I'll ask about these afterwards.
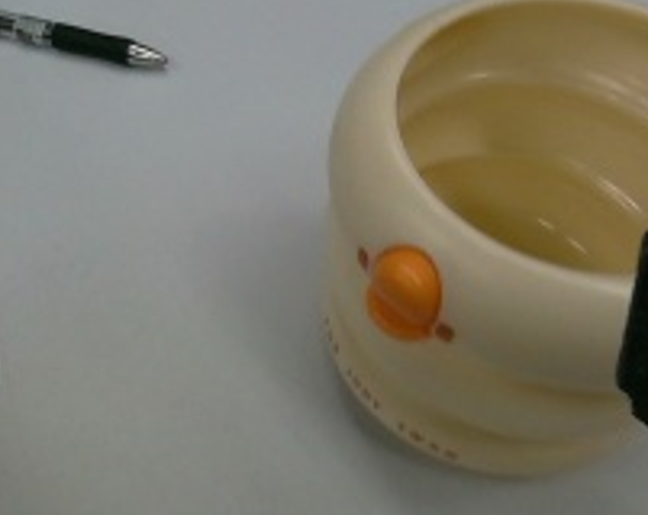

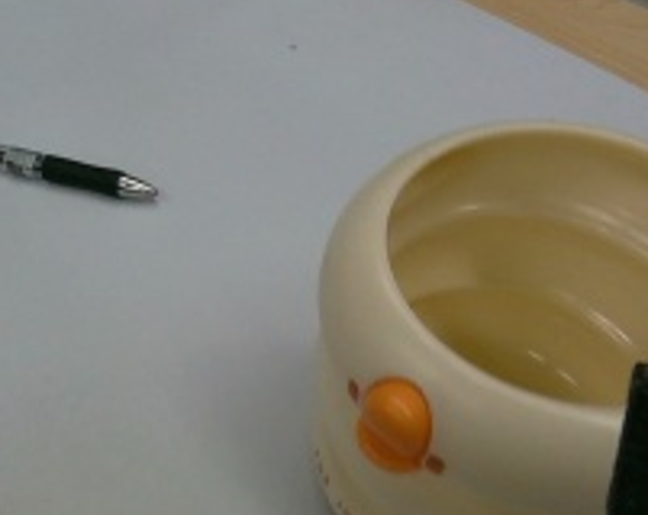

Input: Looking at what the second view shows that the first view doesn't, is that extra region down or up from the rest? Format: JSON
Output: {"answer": "up"}
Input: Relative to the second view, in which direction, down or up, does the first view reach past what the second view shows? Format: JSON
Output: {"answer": "down"}
